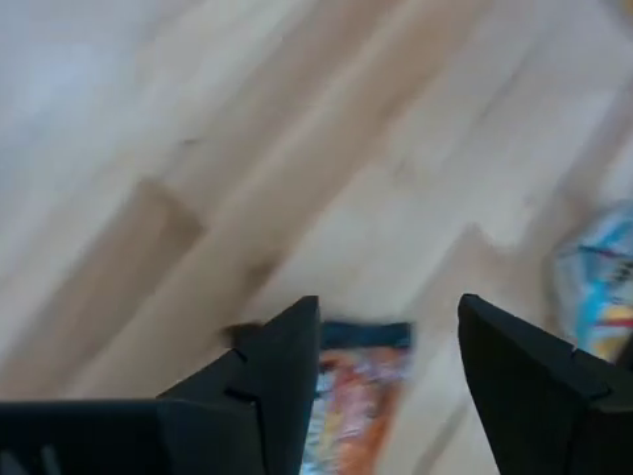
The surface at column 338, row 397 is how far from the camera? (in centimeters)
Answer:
It's about 22.1 cm away.
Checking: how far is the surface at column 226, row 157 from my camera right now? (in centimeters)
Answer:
Looks like 22.1 cm.
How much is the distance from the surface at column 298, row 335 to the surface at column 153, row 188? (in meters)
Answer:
Estimated: 0.153 m.
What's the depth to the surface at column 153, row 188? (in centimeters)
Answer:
Roughly 20.9 cm from the viewpoint.
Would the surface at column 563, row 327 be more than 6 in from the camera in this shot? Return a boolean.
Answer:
true
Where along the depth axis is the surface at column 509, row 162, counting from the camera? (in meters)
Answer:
About 0.300 m.
